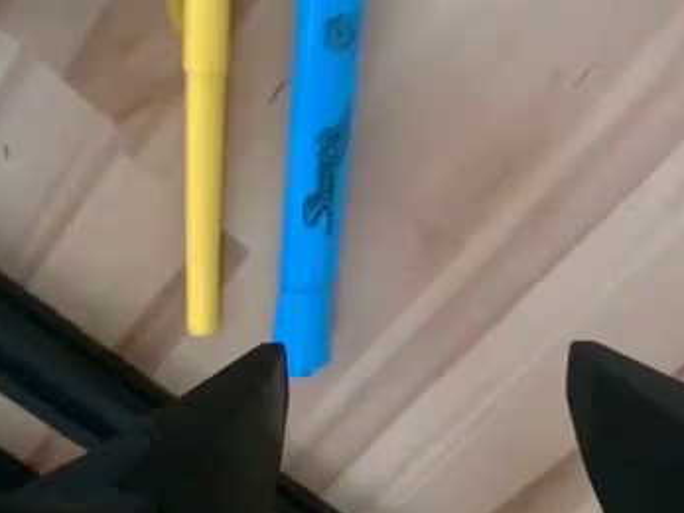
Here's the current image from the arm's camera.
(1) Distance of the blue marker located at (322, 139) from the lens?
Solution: Around 16.5 cm.
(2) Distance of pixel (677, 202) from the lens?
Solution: Around 17.8 cm.
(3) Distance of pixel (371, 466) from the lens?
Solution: Around 21.0 cm.
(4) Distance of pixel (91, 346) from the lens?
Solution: Around 20.1 cm.
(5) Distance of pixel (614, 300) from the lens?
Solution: Around 18.8 cm.
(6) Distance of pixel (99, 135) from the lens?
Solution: Around 18.5 cm.
